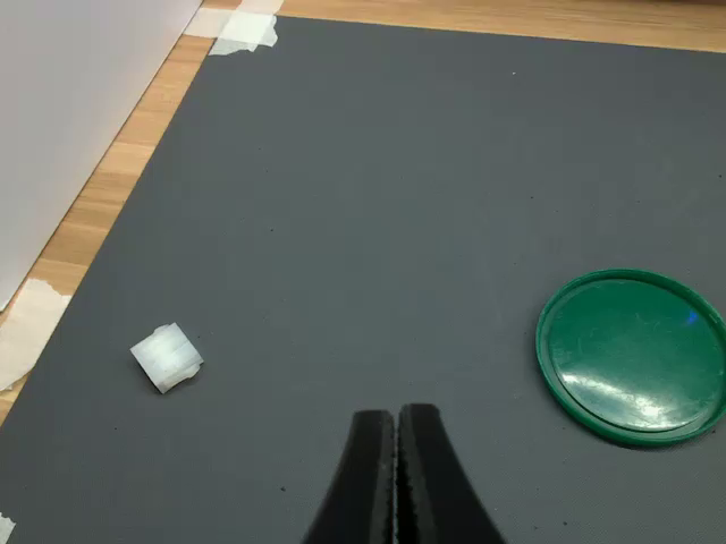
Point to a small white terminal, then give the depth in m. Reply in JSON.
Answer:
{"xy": [168, 356], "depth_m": 0.330}

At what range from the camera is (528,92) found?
0.422 meters

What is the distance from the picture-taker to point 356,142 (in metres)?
0.412

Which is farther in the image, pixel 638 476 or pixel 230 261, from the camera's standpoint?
pixel 230 261

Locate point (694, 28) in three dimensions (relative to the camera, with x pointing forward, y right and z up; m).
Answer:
(0.440, 0.209, 0.154)

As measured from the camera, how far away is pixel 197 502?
0.977ft

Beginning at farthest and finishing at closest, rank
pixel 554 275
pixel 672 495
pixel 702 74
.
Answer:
pixel 702 74
pixel 554 275
pixel 672 495

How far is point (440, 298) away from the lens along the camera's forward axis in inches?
13.59

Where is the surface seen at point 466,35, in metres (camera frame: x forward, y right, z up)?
(0.458, 0.068, 0.156)

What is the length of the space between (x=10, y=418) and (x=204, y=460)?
10.0 cm

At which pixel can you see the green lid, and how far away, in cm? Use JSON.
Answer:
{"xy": [633, 354], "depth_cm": 31.5}

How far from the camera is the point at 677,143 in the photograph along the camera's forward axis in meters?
0.386

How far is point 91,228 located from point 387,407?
20.3 cm

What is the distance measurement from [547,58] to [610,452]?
0.256 m

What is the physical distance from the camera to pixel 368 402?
0.316 m

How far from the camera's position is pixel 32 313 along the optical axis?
0.362 meters

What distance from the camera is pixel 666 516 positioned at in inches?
10.89

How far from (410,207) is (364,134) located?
65mm

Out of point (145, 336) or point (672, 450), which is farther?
point (145, 336)
